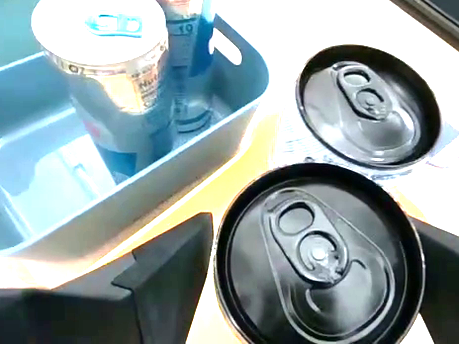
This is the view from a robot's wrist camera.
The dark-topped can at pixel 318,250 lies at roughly 7.7 cm from the camera.
